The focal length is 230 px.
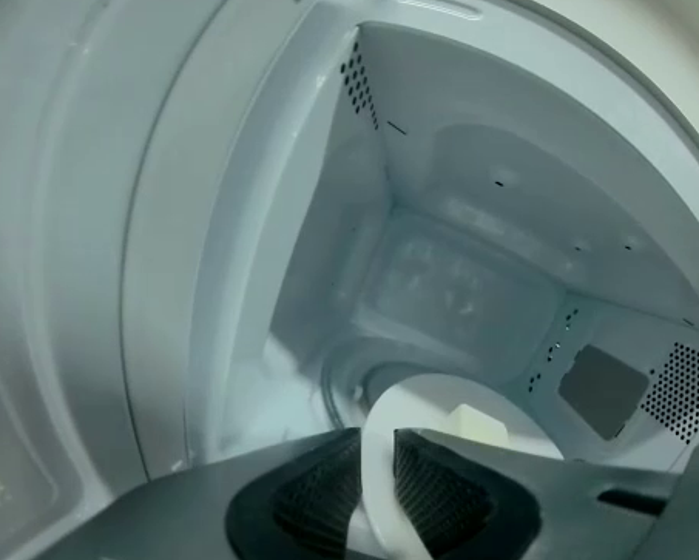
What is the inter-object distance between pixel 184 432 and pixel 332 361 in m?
0.148

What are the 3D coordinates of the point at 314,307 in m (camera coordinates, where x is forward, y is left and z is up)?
(0.218, 0.033, -0.025)

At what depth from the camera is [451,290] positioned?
1.014ft

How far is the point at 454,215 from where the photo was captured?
257 millimetres

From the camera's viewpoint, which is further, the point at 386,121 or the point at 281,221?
the point at 386,121

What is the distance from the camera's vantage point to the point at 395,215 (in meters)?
0.308

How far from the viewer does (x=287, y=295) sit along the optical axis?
156 mm

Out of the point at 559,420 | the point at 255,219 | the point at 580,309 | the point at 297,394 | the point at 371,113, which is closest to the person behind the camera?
the point at 255,219

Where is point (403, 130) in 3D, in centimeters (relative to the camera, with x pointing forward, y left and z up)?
(11.9, -2.7, 8.4)

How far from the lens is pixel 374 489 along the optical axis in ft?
0.268

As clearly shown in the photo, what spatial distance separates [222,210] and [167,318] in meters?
0.032

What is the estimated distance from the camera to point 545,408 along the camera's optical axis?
7.84 inches

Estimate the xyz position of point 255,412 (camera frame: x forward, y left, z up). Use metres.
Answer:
(0.106, 0.051, -0.067)

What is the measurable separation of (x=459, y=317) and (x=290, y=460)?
12.02 inches

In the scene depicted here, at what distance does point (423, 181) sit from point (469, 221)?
92 millimetres

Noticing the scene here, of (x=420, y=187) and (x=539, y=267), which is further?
(x=539, y=267)

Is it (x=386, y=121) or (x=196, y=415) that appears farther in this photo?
(x=386, y=121)

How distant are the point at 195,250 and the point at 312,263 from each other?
0.118 metres

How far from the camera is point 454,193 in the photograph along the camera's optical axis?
0.702 feet

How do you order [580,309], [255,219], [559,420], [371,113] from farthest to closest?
[580,309], [559,420], [371,113], [255,219]

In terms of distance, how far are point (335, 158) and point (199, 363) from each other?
0.321 feet

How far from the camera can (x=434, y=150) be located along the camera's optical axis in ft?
0.438

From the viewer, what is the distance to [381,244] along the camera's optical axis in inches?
12.54
